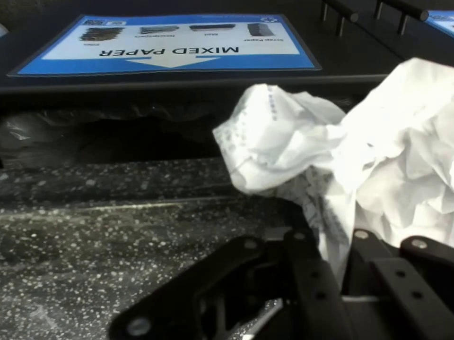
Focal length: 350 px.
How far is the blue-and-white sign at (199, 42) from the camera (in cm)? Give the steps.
Real size ~ 29.2 cm
Edges: (48, 46), (299, 40)
Apparent size = sqrt((299 - 48)**2 + (46 - 40)**2) = 251 px
Distance = focal length * real size / apparent size = 350 * 29.2 / 251 = 40.7 cm
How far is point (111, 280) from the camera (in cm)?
19.4
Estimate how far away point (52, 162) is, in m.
0.40
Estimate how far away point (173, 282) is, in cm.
9.8
